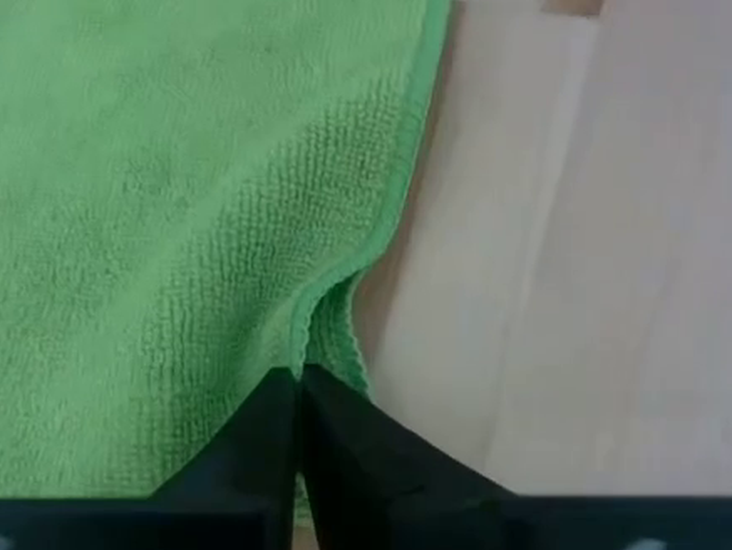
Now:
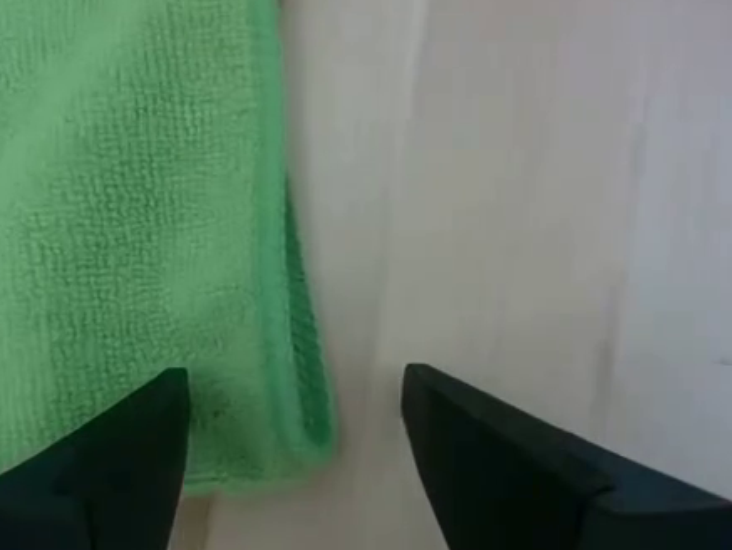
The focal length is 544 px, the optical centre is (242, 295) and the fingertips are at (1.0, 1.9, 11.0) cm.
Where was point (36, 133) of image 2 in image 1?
[201, 226]
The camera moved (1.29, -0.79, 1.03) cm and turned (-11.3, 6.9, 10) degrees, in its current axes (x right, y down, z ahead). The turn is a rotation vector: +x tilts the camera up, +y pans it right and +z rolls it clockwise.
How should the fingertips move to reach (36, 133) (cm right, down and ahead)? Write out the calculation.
Match in image 1: (201, 226)
Lens distortion: small
Corrected for the turn = (201, 226) rotated by (11.3, -6.9, -10) degrees = (109, 126)
Parallax in x = 109 - 36 = 73 px
Pixels from centre = 109 - 242 = -133 px
Depth = (focal length × move right - pixels from centre × move ahead) / parallax = (544 × 1.29 - (-133) × 1.03) / 73 = (701.76 - (-136.99)) / 73 = 838.75 / 73 = 11.5 cm
Right of the camera = (x - centre x) × depth / focal length = (36 - 242) × 11.5 / 544 = -4.4 cm
Down from the camera = (y - centre y) × depth / focal length = (133 - 295) × 11.5 / 544 = -3.4 cm
From the fingertips = (right, down, depth) - fingertips = (-4.4, -3.4, 11.5) - (1.0, 1.9, 11.0) = (-5.4, -5.3, 0.5) cm
Would the fingertips close on that exact spot? no
